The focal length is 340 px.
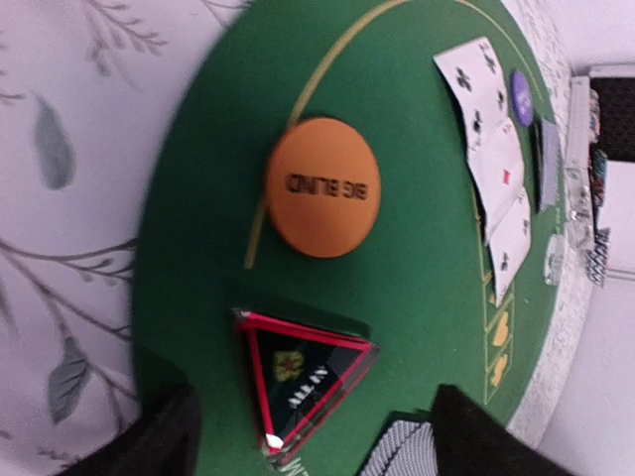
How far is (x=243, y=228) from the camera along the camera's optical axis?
0.10m

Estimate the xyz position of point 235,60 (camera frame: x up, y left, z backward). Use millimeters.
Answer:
(53, 24, -93)

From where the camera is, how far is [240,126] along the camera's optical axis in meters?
0.10

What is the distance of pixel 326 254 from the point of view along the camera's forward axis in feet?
0.39

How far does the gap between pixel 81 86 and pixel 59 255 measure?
45mm

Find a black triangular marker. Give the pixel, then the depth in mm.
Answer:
(303,375), 114 mm

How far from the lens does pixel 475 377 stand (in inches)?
8.87

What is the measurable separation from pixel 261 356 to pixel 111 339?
4.7cm

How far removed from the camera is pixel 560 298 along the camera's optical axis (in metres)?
0.41

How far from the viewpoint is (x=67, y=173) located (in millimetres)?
70

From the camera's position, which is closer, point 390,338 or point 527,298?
point 390,338

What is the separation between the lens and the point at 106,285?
79 millimetres

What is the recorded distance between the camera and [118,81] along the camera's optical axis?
75 mm

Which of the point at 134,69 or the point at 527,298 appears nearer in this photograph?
the point at 134,69

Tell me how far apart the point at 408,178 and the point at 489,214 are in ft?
0.28

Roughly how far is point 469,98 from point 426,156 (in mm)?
55

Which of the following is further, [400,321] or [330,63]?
[400,321]

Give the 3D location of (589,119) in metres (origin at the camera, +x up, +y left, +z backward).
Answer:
(0.161, -0.386, -0.348)
